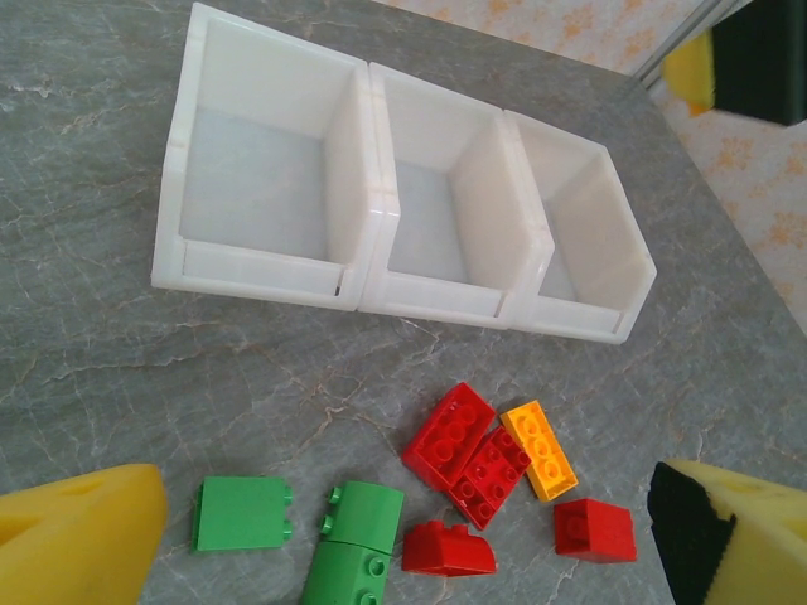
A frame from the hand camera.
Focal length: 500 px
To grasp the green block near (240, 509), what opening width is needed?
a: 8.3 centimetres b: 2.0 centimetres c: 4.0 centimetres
c
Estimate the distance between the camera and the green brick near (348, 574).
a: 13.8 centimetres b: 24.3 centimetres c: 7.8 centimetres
b
